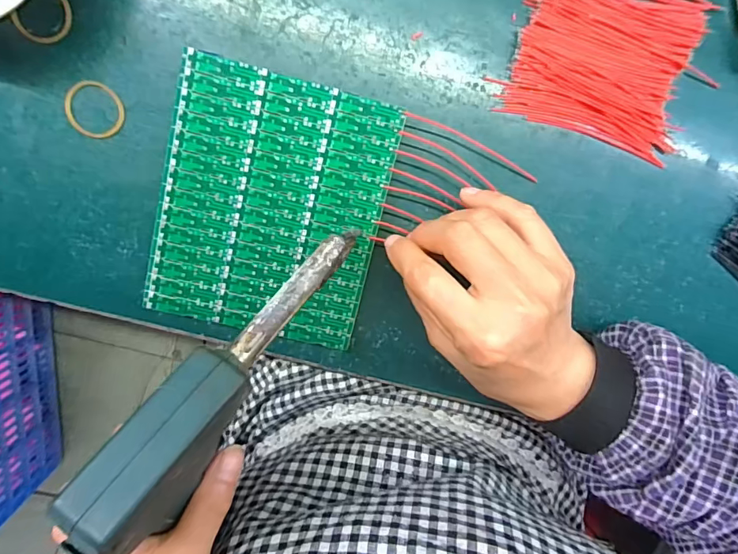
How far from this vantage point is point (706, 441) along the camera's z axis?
0.843ft

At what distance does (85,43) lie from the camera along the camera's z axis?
27.0 cm

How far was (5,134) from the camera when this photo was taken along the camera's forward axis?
0.277 meters

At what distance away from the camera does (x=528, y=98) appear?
0.927 ft

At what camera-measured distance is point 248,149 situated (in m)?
0.272

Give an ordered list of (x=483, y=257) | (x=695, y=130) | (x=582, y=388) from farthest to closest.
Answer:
1. (x=695, y=130)
2. (x=582, y=388)
3. (x=483, y=257)

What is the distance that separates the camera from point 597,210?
0.987 feet

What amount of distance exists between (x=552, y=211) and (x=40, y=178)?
0.311 metres

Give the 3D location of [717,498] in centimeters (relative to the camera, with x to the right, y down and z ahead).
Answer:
(19.4, 12.3, 25.7)

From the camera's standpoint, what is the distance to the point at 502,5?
275mm

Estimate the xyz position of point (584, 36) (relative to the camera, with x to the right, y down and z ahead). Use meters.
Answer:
(0.124, -0.138, 0.269)

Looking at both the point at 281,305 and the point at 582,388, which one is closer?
the point at 281,305

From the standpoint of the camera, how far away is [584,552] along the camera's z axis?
0.814 ft

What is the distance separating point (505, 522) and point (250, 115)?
26.2cm

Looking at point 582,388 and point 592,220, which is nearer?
point 582,388

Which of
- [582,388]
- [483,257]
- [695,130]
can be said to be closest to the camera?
[483,257]

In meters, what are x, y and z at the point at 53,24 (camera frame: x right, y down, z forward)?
(-0.174, -0.139, 0.266)

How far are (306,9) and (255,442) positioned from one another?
0.336 metres

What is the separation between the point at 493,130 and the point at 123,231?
235 mm

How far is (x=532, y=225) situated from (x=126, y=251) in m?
0.240

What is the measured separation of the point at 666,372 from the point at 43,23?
39.9cm

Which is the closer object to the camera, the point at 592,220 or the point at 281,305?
the point at 281,305

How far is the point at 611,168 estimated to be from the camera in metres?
0.294
